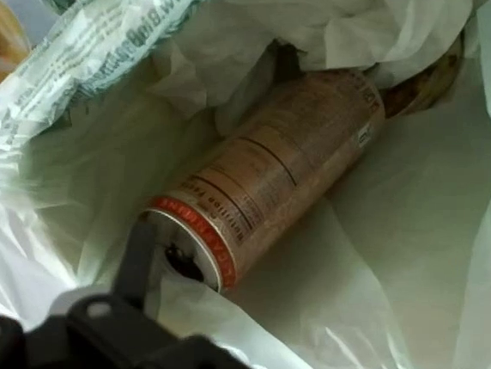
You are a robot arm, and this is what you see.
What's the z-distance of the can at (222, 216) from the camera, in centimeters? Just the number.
27.8

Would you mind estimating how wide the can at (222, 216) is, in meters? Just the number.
0.052

